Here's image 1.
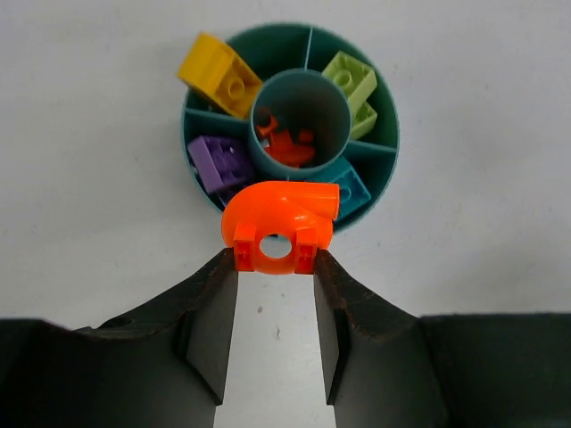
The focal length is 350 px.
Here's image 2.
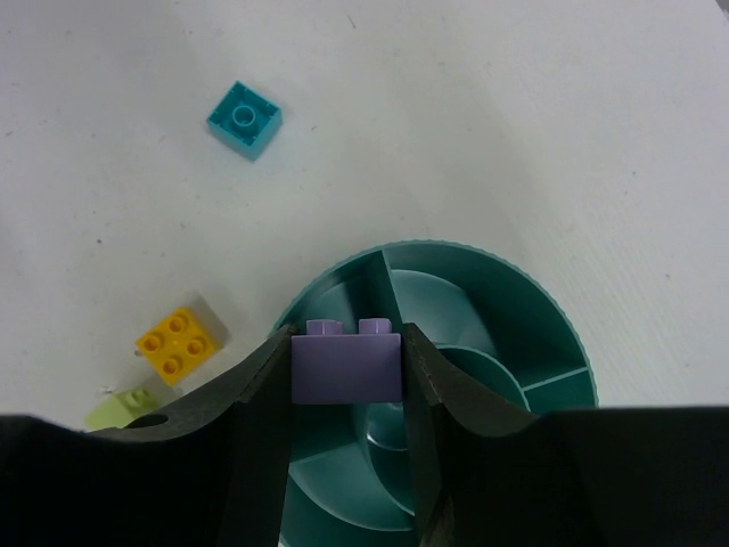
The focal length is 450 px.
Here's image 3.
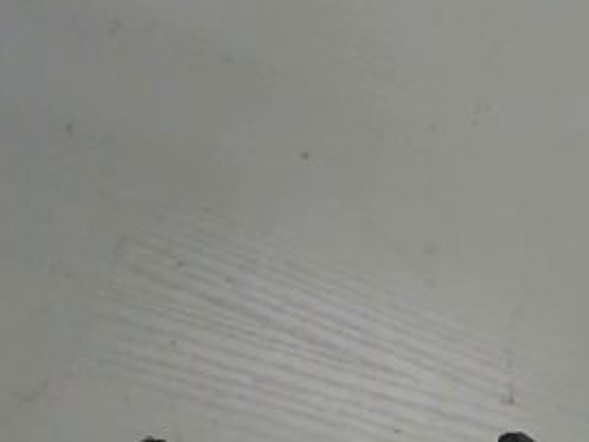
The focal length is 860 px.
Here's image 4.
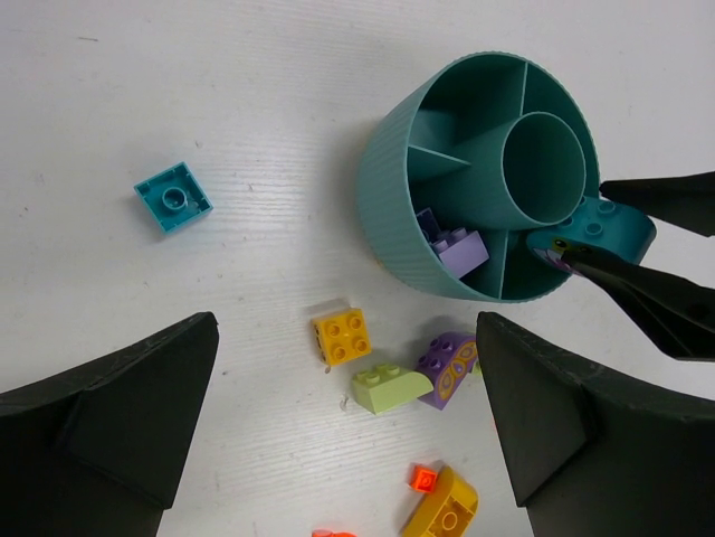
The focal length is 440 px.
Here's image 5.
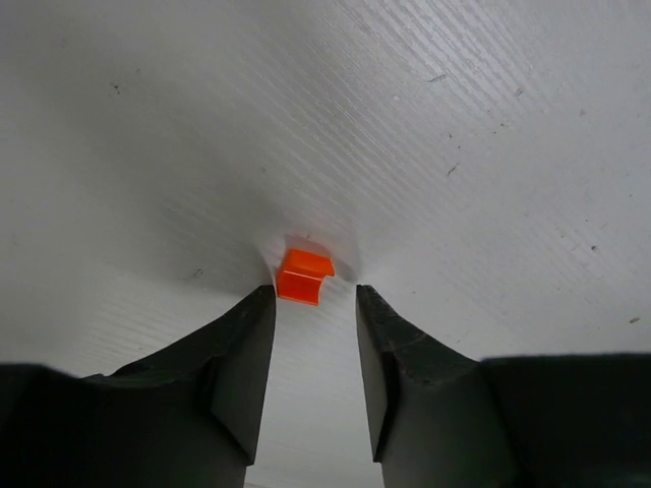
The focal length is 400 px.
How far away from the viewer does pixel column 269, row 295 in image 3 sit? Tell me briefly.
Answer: 31.9 cm, roughly.
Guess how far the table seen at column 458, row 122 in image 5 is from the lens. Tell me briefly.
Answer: About 12.5 cm.
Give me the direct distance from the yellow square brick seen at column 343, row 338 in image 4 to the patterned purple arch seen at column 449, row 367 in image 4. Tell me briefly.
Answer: Approximately 8.1 cm.
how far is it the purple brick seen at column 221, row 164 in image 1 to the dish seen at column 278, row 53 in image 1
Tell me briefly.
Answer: Approximately 10.2 cm.
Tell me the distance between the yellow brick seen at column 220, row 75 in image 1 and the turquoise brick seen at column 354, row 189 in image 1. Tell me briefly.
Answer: That's roughly 11.4 cm.
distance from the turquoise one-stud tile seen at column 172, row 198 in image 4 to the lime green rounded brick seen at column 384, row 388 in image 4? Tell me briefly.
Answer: 18.1 cm or so.
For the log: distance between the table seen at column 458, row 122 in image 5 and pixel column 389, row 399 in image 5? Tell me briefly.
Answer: They're about 9.4 cm apart.
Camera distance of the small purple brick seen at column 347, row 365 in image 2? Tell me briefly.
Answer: Estimated at 13.0 cm.
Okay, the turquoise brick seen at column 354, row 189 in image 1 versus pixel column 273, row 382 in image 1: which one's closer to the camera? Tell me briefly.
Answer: It looks like the turquoise brick seen at column 354, row 189 in image 1 is nearer.
